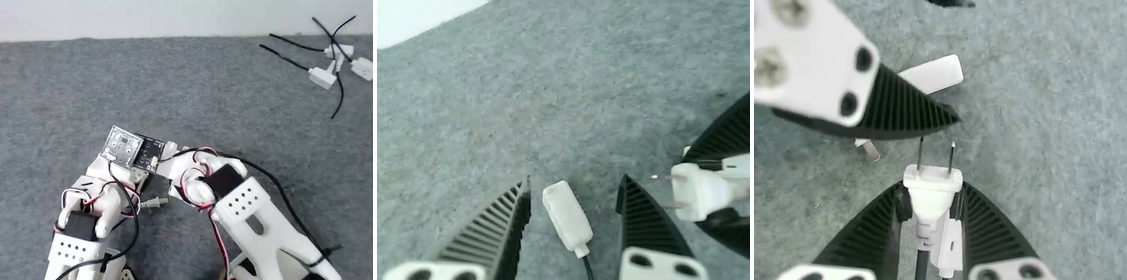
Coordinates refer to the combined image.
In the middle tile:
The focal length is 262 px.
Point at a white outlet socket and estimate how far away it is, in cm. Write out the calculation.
Location: (566, 219)
Opposite edges: (560, 238), (589, 223)
Apparent size = sqrt((589 - 560)^2 + (238 - 223)^2) = 33 px
Actual size: about 2.5 cm
Distance = focal length * actual size / apparent size = 262 * 2.5 / 33 = 19.8 cm
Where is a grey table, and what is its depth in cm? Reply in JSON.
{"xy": [552, 88], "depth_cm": 28.6}
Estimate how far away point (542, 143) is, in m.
0.258
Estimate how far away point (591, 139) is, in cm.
24.8
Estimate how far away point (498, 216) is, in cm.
9.8
